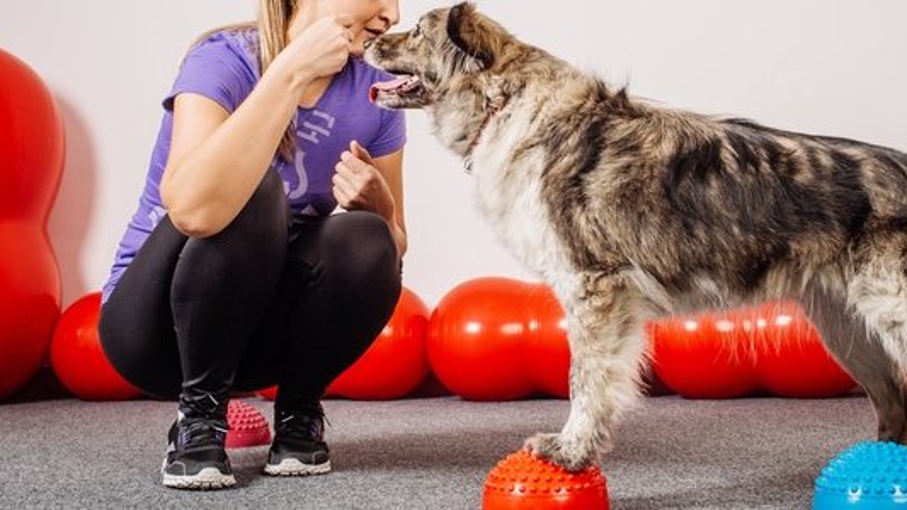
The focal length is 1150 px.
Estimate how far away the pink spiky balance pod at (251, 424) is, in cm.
313.5
